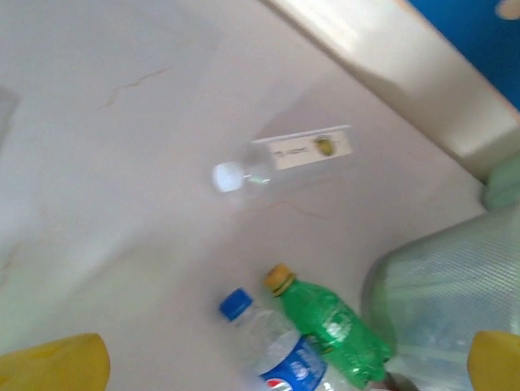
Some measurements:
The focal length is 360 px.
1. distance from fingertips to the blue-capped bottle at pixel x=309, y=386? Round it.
0.26 m
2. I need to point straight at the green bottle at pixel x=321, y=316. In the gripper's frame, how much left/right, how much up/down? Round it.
right by 0.04 m, down by 0.17 m
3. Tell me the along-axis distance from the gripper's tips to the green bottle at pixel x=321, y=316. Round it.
0.21 m
